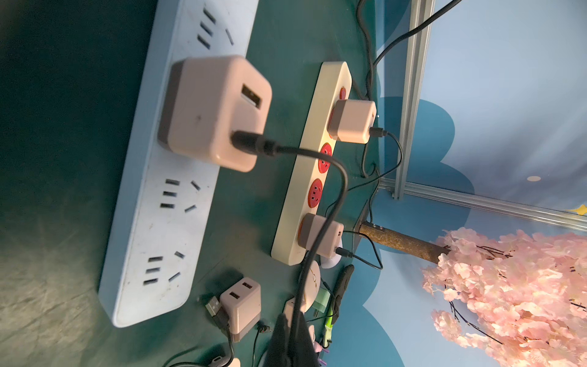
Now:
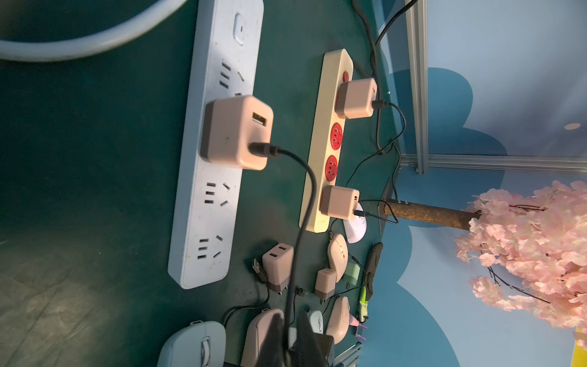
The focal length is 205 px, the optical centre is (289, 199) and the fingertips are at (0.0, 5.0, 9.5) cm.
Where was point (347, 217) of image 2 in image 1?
[329, 255]
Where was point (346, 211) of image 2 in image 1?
[328, 249]
